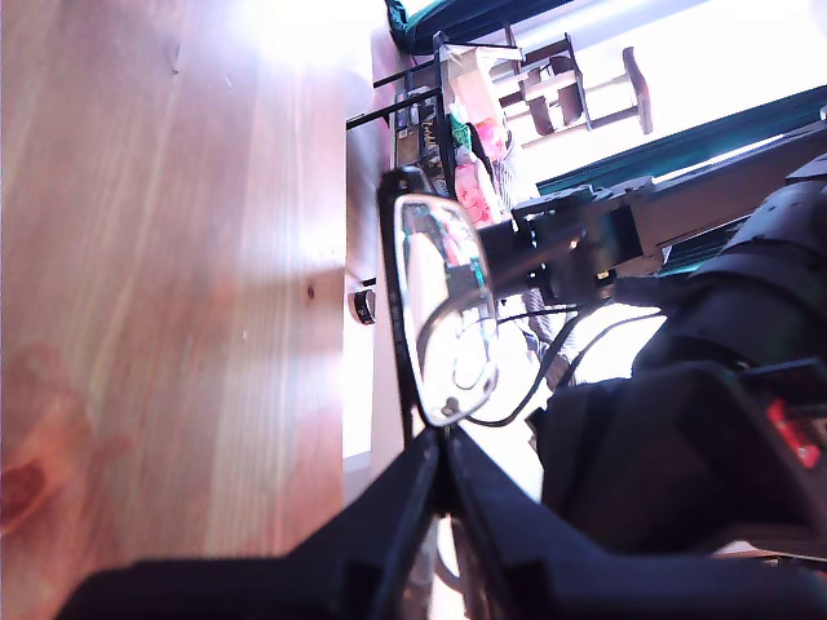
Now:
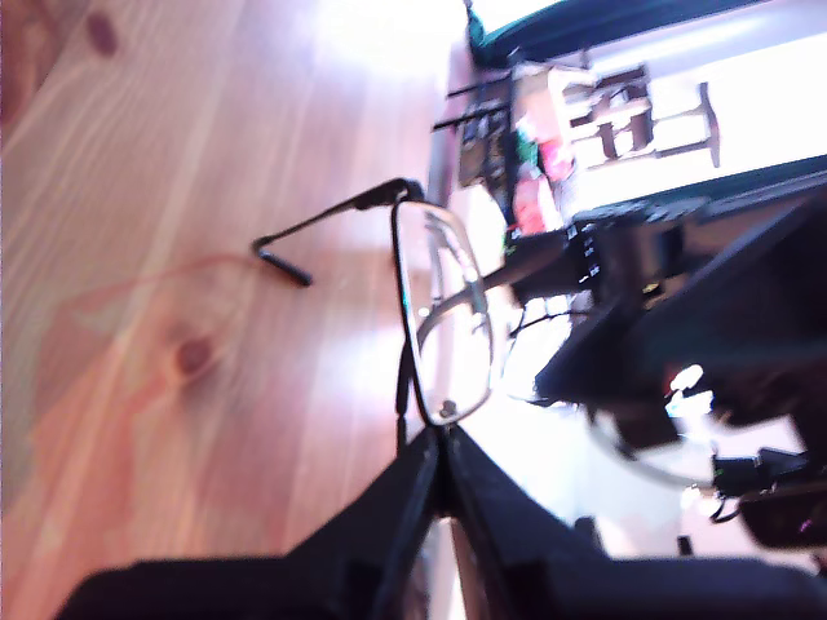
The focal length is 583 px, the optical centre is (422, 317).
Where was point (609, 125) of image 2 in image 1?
[541, 99]
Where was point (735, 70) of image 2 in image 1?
[657, 34]
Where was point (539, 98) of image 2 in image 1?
[468, 79]
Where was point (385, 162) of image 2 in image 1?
[289, 171]
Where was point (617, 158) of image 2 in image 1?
[552, 131]
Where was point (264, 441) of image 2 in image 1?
hidden
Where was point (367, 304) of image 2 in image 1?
[282, 352]
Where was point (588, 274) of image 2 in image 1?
[538, 268]
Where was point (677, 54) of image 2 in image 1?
[599, 23]
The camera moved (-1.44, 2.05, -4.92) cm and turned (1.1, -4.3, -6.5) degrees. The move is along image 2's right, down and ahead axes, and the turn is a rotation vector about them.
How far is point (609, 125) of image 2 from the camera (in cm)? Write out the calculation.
Same point in image 1: (541, 99)
Lens distortion: small
With the camera's turn undone = (541, 99) rotated by (-1.1, 4.3, 6.5) degrees = (610, 125)
Shift in x = 610 − 609 = 1 px, too small to triangulate
Estimated depth ≈ 359.3 cm
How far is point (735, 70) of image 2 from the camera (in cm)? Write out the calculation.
Same point in image 1: (657, 34)
Lens distortion: small
With the camera's turn undone = (657, 34) rotated by (-1.1, 4.3, 6.5) degrees = (738, 69)
Shift in x = 738 − 735 = 3 px, too small to triangulate
Estimated depth ≈ 340.3 cm
